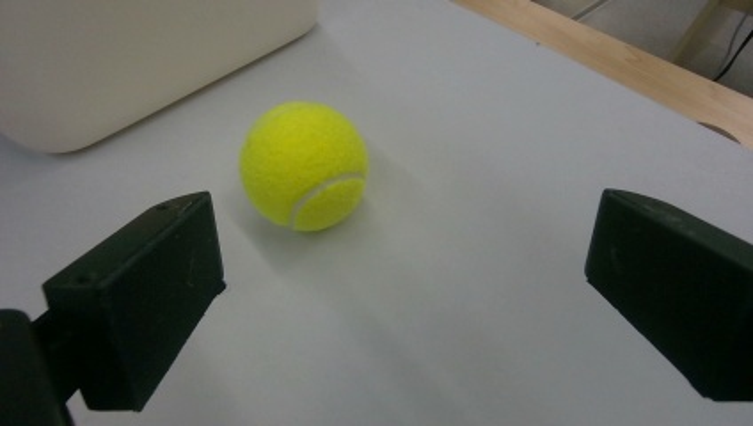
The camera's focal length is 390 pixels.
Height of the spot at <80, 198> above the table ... 0.000 metres
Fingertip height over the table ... 0.094 metres
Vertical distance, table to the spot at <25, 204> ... 0.000 metres
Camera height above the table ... 0.190 metres
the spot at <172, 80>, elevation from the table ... 0.024 metres
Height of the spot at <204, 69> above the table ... 0.021 metres
